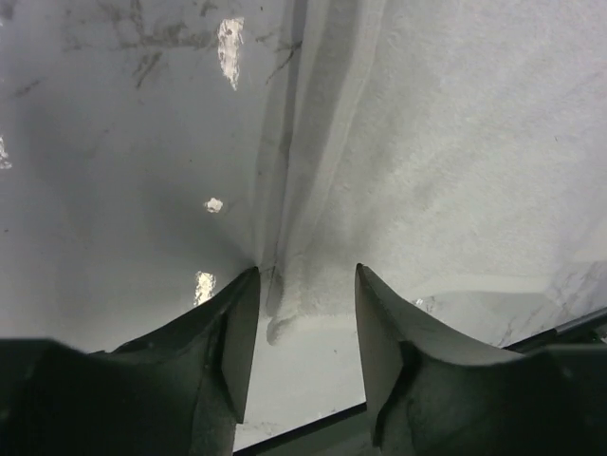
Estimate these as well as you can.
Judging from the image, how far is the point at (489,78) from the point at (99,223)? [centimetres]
14.8 centimetres.
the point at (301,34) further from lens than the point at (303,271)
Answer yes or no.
No.
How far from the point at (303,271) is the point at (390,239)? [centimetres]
4.5 centimetres.
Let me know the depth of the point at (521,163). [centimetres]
19.2 centimetres.
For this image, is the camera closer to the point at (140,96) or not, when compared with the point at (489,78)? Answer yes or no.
Yes.
